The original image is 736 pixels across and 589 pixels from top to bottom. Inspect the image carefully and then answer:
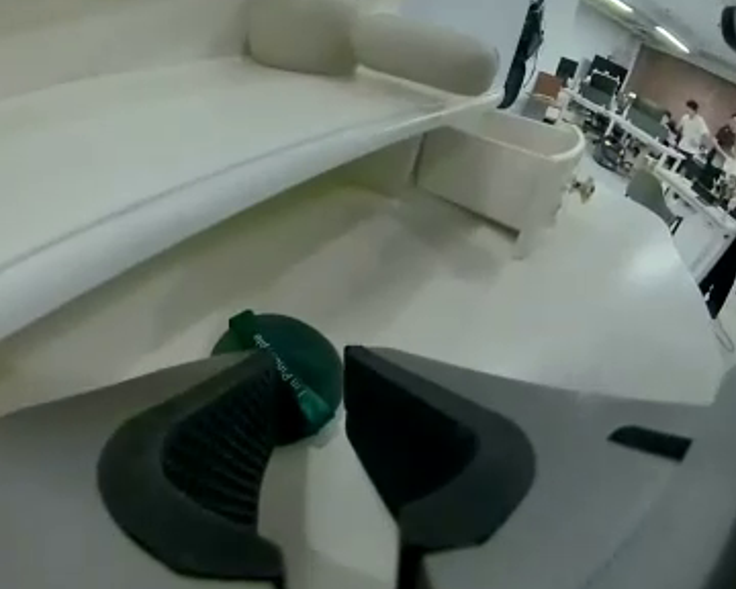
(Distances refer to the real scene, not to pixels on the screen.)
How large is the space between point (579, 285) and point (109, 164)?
0.920 feet

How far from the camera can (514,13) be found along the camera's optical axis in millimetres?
455

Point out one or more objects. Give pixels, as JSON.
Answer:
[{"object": "green compact", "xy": [274, 348]}]

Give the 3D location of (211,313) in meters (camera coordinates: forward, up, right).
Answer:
(0.137, -0.012, -0.073)

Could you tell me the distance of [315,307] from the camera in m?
0.157

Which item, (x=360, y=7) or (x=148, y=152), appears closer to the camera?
(x=148, y=152)

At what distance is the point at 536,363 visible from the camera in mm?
168

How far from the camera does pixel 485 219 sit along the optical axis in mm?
244

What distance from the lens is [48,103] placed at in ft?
0.208

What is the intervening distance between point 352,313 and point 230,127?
4.21 inches

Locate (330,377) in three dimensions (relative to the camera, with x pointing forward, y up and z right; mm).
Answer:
(127, -33, -14)

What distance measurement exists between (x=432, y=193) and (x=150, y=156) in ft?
0.738

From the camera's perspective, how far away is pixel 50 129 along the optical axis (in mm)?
56

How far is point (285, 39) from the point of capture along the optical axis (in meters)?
0.117

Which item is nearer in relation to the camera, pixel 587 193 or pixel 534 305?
pixel 534 305

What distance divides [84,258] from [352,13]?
159 millimetres

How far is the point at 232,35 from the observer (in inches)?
4.96

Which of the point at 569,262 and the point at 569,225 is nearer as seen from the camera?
the point at 569,262
